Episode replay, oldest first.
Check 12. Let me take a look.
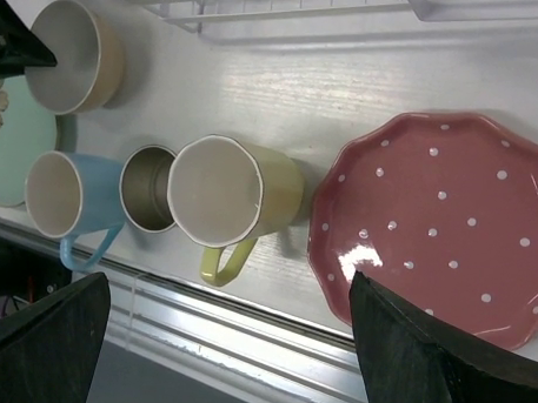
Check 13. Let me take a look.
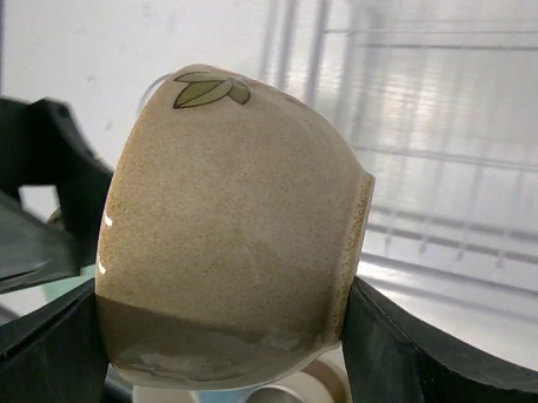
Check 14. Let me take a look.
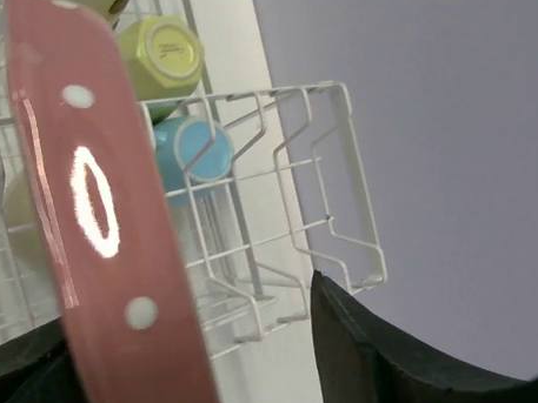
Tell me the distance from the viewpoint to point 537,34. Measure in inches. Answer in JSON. {"answer_in": 15.1}
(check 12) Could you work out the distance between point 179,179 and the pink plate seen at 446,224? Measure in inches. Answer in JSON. {"answer_in": 8.3}
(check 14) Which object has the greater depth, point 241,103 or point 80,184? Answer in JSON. {"answer": "point 241,103"}
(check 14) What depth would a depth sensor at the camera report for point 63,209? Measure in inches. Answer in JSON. {"answer_in": 2.9}
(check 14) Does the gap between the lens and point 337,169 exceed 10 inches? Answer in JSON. {"answer": true}
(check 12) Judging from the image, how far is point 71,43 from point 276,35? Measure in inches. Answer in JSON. {"answer_in": 9.7}
